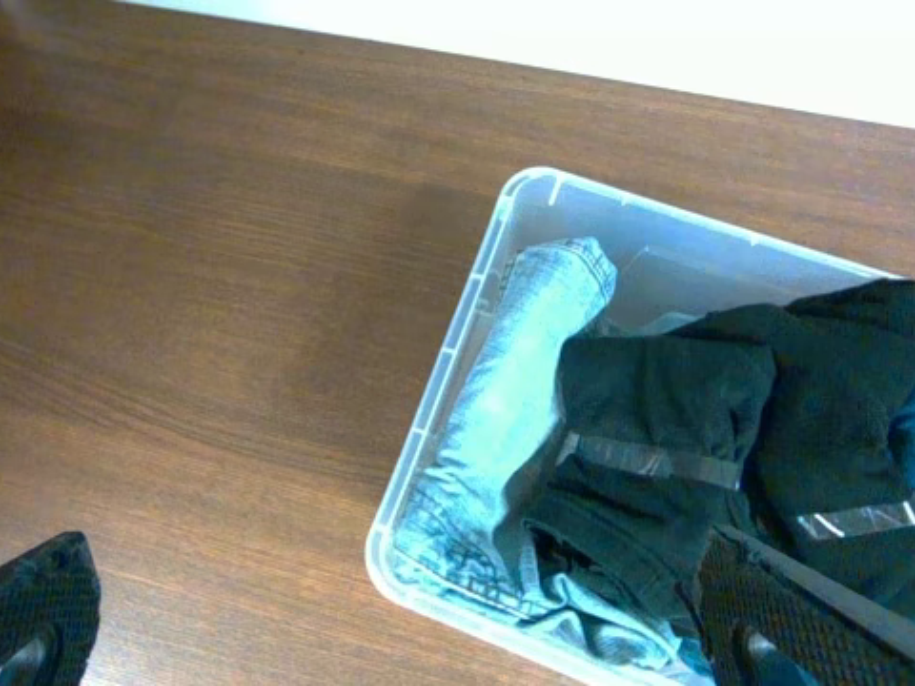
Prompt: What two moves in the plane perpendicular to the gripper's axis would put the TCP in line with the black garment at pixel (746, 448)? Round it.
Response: right: 7 in, down: 4 in

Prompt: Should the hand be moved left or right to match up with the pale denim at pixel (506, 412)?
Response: right

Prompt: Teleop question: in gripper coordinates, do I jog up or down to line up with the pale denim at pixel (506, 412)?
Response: down

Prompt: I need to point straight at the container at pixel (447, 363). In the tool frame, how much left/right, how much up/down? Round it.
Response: right: 1 in, down: 4 in

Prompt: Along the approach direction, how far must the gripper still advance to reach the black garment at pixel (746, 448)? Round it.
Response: approx. 7 in

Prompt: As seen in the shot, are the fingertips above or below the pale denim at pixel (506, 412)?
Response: below

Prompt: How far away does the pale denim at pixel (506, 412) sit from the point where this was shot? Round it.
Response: approx. 14 in

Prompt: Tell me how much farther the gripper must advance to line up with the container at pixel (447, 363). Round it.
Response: approx. 10 in

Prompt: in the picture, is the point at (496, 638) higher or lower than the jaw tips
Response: lower

